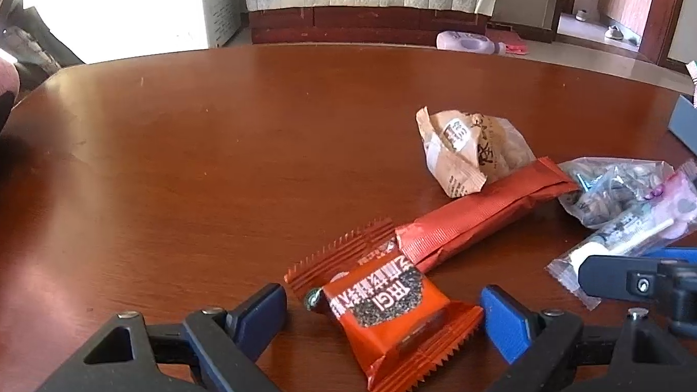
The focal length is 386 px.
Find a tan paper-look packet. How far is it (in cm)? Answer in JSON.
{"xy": [467, 147], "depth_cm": 19.4}
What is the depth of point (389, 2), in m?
1.592
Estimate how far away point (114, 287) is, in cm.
15.5
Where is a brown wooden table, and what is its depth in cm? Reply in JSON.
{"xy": [179, 166], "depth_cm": 23.2}
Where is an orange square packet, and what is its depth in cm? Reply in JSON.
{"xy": [385, 317], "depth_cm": 13.4}
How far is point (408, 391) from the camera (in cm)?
12.2
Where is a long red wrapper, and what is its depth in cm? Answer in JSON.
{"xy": [478, 218], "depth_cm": 18.4}
